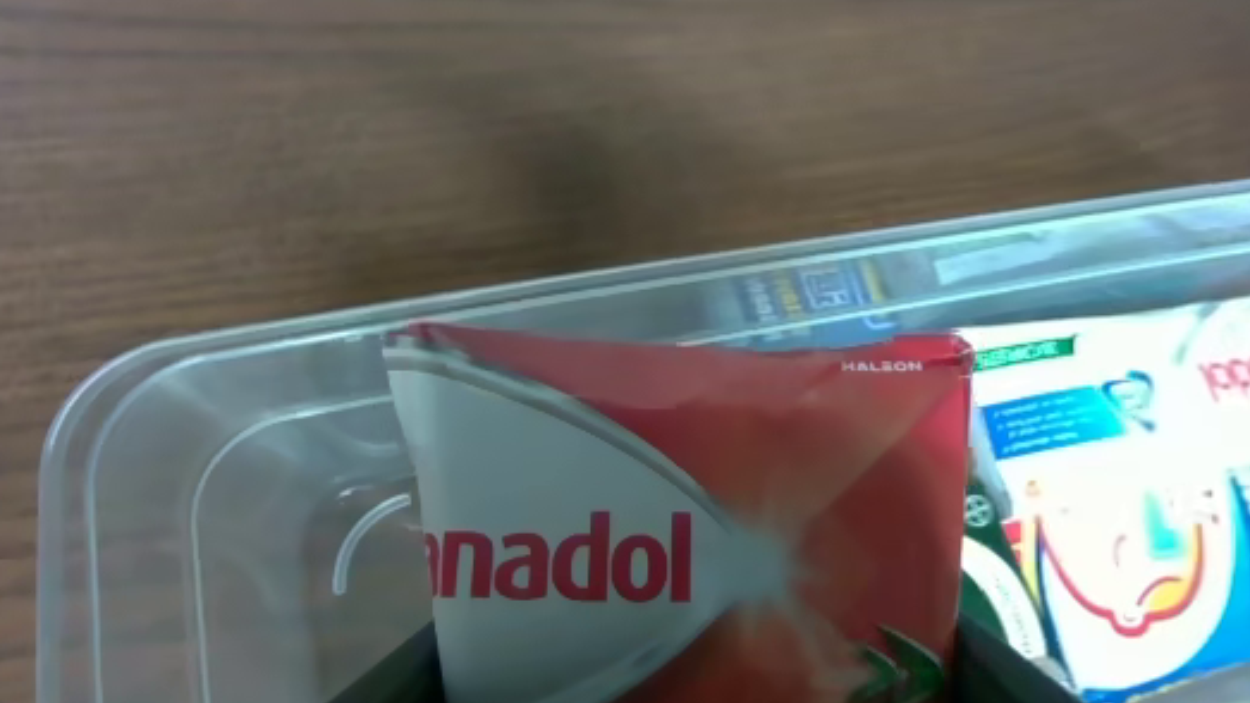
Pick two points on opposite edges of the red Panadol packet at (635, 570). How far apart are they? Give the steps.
Actual span ≈ 5.2 cm
Endpoints: (432, 567), (960, 577)
Span in the image = √((960 − 432)² + (577 − 567)²) = 528 px
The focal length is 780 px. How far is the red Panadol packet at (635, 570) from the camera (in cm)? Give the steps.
Distance = focal length × actual span ÷ span in the image = 780 × 5.2 ÷ 528 = 7.7 cm
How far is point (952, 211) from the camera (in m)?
0.29
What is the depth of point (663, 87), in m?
0.28
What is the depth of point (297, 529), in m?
0.21
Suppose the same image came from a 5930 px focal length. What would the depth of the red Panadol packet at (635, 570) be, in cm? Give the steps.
Distance = focal length × actual span ÷ span in the image = 5930 × 5.2 ÷ 528 = 58.4 cm
